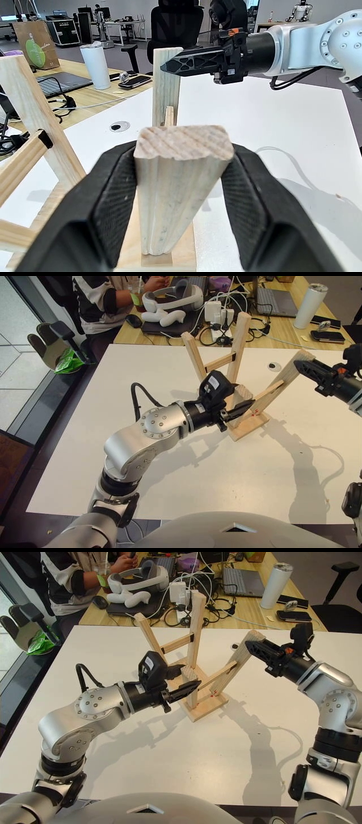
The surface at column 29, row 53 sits 104.4 cm from the camera.
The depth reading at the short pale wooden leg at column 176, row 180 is 8.3 cm.
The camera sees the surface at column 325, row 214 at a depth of 27.3 cm.
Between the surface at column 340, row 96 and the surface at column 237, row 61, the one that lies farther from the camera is the surface at column 340, row 96.
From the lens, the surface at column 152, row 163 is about 7.3 cm away.
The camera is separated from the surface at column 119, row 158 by 7.2 cm.
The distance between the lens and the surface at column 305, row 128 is 46.2 cm.
